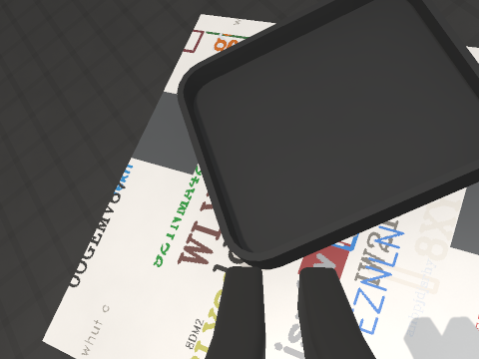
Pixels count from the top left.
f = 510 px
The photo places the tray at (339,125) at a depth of 318 millimetres.
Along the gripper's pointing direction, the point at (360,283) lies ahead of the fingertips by 126 millimetres.
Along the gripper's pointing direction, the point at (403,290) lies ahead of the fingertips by 118 millimetres.
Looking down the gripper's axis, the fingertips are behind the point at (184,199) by 196 millimetres.
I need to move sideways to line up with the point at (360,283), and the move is 55 millimetres right.
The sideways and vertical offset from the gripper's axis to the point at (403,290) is 77 millimetres right and 91 millimetres down.
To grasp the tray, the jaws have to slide right.
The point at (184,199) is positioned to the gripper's left.
